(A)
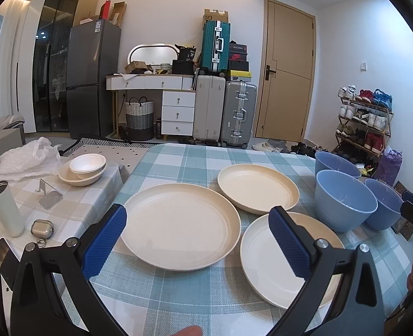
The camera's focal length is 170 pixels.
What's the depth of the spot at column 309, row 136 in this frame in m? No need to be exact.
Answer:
3.05
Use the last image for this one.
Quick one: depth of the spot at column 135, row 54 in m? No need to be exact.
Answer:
2.04
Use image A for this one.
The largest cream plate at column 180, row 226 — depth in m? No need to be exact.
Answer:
0.33
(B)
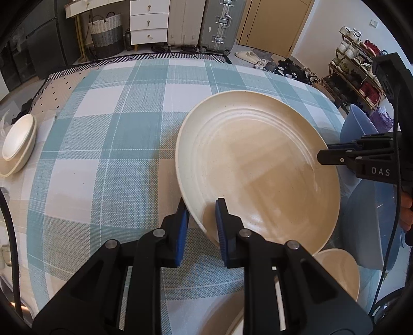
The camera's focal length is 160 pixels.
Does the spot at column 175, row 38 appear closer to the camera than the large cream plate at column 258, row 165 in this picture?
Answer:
no
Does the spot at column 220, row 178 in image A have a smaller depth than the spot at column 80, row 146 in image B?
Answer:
no
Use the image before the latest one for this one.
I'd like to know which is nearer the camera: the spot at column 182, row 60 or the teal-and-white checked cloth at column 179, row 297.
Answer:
teal-and-white checked cloth at column 179, row 297
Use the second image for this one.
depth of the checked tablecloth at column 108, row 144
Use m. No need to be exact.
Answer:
0.20
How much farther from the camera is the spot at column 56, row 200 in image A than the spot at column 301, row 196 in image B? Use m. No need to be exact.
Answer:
0.26
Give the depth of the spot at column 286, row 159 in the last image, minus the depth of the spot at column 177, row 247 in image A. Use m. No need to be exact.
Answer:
-0.09
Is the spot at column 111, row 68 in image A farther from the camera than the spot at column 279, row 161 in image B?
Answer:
yes
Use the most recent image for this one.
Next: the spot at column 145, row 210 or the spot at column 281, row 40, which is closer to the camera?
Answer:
spot at column 145, row 210
